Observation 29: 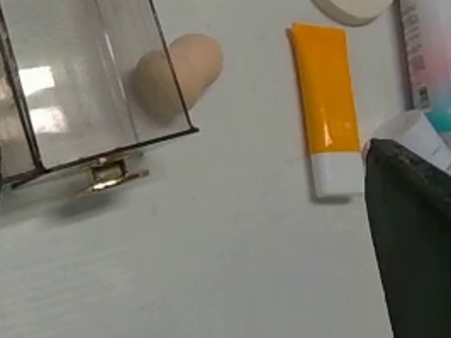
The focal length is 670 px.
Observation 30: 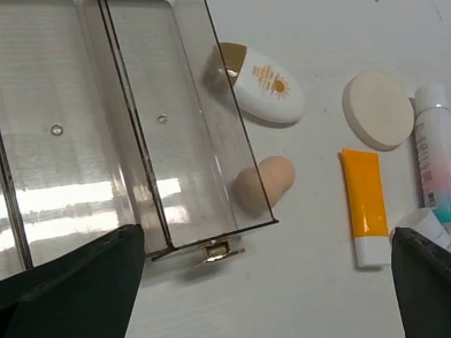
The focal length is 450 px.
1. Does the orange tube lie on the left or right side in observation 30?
Right
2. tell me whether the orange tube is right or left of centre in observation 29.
Right
